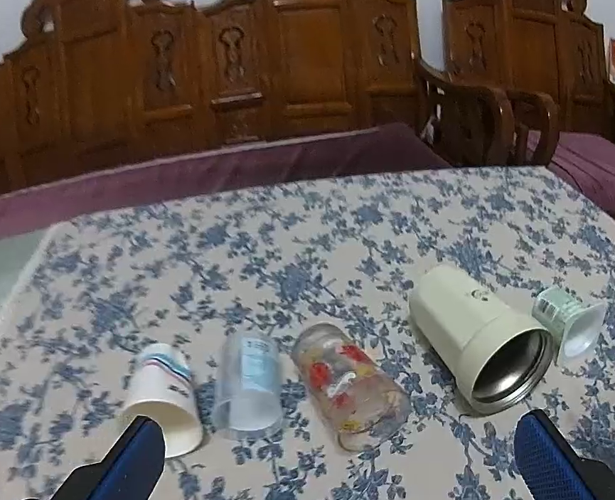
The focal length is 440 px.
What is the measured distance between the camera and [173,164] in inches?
48.61

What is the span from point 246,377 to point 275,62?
1.176 meters

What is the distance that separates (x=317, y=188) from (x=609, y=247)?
492 mm

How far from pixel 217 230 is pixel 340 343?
0.349m

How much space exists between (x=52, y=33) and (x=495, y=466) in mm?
1607

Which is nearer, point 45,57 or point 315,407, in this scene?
point 315,407

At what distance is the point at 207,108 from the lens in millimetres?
1300

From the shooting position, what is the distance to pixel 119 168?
1.278 m

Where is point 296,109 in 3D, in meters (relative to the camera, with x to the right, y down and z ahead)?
(-0.040, -0.442, 1.330)

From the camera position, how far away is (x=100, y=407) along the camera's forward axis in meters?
0.376

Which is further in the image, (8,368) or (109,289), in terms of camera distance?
(109,289)

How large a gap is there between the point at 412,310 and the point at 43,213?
1.092 metres

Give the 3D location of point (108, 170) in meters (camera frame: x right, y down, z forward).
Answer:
(-0.641, -0.266, 1.292)

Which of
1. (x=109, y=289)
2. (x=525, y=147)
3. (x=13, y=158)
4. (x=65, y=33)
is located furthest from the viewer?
(x=13, y=158)

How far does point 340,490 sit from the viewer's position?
29.5 cm

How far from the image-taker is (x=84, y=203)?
3.570ft

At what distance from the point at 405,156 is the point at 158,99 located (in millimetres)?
784

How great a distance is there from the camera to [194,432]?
1.060 feet

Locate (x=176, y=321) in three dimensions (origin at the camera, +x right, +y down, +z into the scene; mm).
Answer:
(-149, 79, 475)

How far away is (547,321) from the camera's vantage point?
39.3 cm

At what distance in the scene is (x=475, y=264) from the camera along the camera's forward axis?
53.3 centimetres

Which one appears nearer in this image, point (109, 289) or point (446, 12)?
point (109, 289)

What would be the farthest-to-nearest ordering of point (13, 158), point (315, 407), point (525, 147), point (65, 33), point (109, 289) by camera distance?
1. point (13, 158)
2. point (65, 33)
3. point (525, 147)
4. point (109, 289)
5. point (315, 407)
